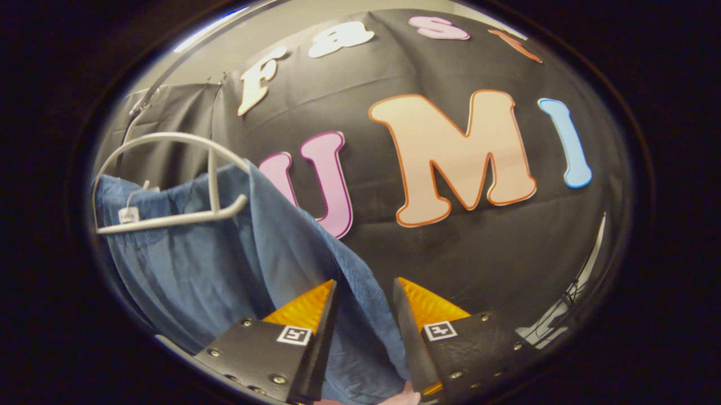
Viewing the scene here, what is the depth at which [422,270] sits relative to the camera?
39.4 cm

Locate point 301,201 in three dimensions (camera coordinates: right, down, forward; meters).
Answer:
(-0.156, -0.018, 0.448)

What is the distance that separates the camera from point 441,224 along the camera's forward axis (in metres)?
0.36

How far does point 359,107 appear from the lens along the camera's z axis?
0.35 metres

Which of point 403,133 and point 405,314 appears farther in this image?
point 403,133

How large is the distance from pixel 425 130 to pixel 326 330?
36.0 cm

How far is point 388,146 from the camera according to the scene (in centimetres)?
34.0

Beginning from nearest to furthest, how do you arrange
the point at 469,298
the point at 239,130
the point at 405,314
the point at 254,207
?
the point at 405,314
the point at 254,207
the point at 469,298
the point at 239,130

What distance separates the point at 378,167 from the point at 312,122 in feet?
0.71

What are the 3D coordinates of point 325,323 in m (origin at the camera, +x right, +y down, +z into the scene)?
(-0.020, 0.075, 0.080)

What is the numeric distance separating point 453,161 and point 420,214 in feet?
0.44

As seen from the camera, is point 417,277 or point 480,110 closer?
point 480,110

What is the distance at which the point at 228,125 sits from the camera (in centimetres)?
49.7

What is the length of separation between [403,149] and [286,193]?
323 millimetres

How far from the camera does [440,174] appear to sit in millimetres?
315

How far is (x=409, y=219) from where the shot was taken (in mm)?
352

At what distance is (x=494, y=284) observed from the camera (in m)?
0.34
